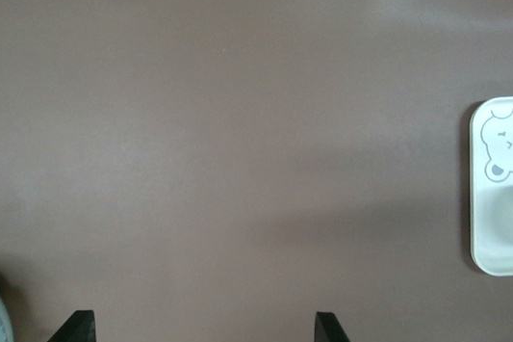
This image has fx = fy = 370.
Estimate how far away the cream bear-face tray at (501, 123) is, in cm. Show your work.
Actual span ≈ 22.2 cm
Edge pixels: (501, 97), (501, 275)
Span in pixels = 275 − 97 = 178 px
Depth = focal length × actual span ÷ span in pixels = 370 × 22.2 ÷ 178 = 46.1 cm
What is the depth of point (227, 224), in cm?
47.9
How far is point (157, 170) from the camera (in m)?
0.476
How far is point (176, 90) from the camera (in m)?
0.469
